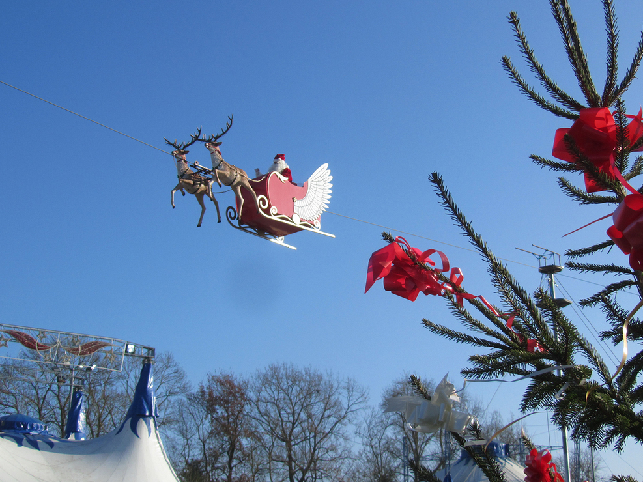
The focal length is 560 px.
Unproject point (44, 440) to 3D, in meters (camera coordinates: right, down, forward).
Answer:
(-4.83, 3.49, 9.81)

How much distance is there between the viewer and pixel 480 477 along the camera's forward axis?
535 inches

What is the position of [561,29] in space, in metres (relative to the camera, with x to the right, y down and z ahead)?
(0.66, -0.58, 1.51)

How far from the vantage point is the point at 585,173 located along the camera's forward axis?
59.2 inches

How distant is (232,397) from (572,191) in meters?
25.8

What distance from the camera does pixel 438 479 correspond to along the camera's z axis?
67.9 inches

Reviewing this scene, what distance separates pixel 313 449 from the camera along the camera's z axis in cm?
2459

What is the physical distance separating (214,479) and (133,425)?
1597 cm

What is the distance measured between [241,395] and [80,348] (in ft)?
47.1

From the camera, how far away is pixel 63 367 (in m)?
13.0

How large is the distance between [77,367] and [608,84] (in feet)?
42.5

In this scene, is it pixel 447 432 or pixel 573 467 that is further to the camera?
pixel 573 467

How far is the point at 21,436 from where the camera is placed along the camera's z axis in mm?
9681

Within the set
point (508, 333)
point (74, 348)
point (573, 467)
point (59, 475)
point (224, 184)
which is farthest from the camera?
point (573, 467)

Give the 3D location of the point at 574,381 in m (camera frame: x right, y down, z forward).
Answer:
(0.64, 0.35, 1.38)

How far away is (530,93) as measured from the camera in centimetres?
173

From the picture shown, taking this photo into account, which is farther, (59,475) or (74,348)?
(74,348)

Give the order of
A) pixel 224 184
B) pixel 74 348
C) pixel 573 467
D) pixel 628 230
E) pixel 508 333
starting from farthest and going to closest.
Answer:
pixel 573 467
pixel 74 348
pixel 224 184
pixel 508 333
pixel 628 230

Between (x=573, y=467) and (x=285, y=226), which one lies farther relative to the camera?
(x=573, y=467)

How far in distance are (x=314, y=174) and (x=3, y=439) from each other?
703cm

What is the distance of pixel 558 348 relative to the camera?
1372 millimetres

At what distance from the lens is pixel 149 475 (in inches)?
389

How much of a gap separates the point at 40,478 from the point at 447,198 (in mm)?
9804
